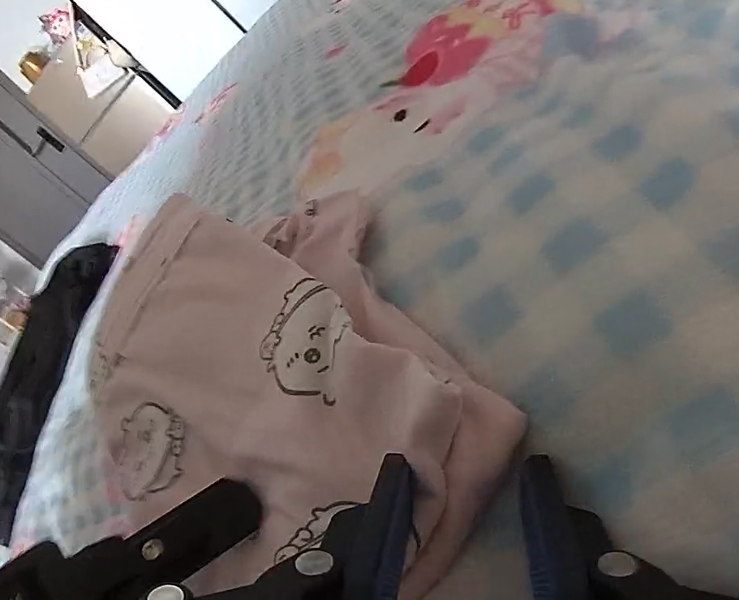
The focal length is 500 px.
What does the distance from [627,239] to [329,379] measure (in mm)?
86

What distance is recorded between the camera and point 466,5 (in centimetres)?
32.0

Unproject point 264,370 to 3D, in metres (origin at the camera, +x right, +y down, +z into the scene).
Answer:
(-0.033, 0.021, 0.152)

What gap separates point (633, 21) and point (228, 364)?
0.217m

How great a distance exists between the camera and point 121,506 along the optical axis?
0.242 m

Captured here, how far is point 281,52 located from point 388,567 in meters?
0.813

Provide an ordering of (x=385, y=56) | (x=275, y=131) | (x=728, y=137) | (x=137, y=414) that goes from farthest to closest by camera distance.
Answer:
(x=275, y=131) → (x=385, y=56) → (x=137, y=414) → (x=728, y=137)

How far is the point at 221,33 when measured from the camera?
1733 mm

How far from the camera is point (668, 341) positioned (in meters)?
0.089

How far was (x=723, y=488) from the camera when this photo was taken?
0.068 m

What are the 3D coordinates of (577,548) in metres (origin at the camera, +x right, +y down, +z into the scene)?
(0.035, 0.043, 0.073)

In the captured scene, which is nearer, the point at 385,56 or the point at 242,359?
the point at 242,359

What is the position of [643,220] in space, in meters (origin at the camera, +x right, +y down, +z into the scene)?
(0.064, -0.020, 0.105)

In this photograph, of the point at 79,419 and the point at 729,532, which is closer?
the point at 729,532

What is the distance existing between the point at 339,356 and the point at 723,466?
0.099 meters

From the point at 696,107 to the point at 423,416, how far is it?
111 mm

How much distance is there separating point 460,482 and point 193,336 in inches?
4.32

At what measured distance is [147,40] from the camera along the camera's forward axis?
168.6cm

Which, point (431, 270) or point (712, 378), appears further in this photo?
point (431, 270)

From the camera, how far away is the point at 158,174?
33.92 inches

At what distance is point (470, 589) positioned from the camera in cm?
9.4

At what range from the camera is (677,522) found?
72 mm

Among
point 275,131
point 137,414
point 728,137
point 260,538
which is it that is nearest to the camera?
point 728,137
